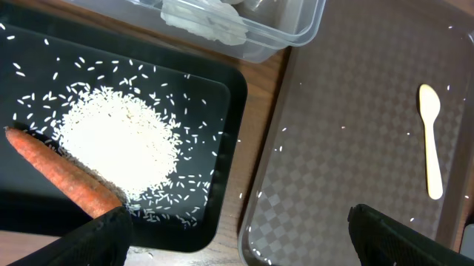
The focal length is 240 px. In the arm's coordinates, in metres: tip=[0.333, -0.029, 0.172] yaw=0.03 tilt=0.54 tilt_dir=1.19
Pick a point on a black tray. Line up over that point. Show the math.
Black tray: pixel (38, 210)
Going straight down, the gripper lands at: (200, 168)
Gap right in the picture: about -0.157 m
Gap up in the picture: about -0.040 m
Picture right, in the arm's axes = (cos(yaw), sin(yaw)) = (cos(0.03), sin(0.03)) = (1.000, 0.030)
Picture up, in the arm's axes = (-sin(yaw), cos(yaw)) = (-0.030, 1.000)
Move = gap right * picture right + gap up * picture up = -0.157 * (1.000, 0.030) + (-0.040) * (-0.030, 1.000) = (-0.156, -0.045) m
Target = tip + move = (0.333, -0.029) + (-0.156, -0.045) = (0.177, -0.074) m
Length of the move = sqrt((-0.156)^2 + (-0.045)^2) = 0.162 m
Lined up before the move (within 0.02 m)? 0.162 >= 0.02, so no
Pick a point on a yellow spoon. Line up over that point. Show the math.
Yellow spoon: pixel (430, 104)
Going straight down, the gripper lands at: (200, 168)
Gap right in the picture: about 0.317 m
Gap up in the picture: about 0.087 m
Picture right, in the arm's axes = (cos(yaw), sin(yaw)) = (cos(0.03), sin(0.03)) = (1.000, 0.030)
Picture up, in the arm's axes = (-sin(yaw), cos(yaw)) = (-0.030, 1.000)
Move = gap right * picture right + gap up * picture up = 0.317 * (1.000, 0.030) + 0.087 * (-0.030, 1.000) = (0.314, 0.097) m
Target = tip + move = (0.333, -0.029) + (0.314, 0.097) = (0.647, 0.068) m
Length of the move = sqrt(0.314^2 + 0.097^2) = 0.329 m
Lined up before the move (within 0.02 m)? 0.329 >= 0.02, so no
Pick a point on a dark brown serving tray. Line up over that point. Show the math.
Dark brown serving tray: pixel (390, 45)
Going straight down, the gripper lands at: (200, 168)
Gap right in the picture: about 0.252 m
Gap up in the picture: about 0.165 m
Picture right, in the arm's axes = (cos(yaw), sin(yaw)) = (cos(0.03), sin(0.03)) = (1.000, 0.030)
Picture up, in the arm's axes = (-sin(yaw), cos(yaw)) = (-0.030, 1.000)
Move = gap right * picture right + gap up * picture up = 0.252 * (1.000, 0.030) + 0.165 * (-0.030, 1.000) = (0.247, 0.173) m
Target = tip + move = (0.333, -0.029) + (0.247, 0.173) = (0.580, 0.144) m
Length of the move = sqrt(0.247^2 + 0.173^2) = 0.302 m
Lined up before the move (within 0.02 m)? 0.302 >= 0.02, so no
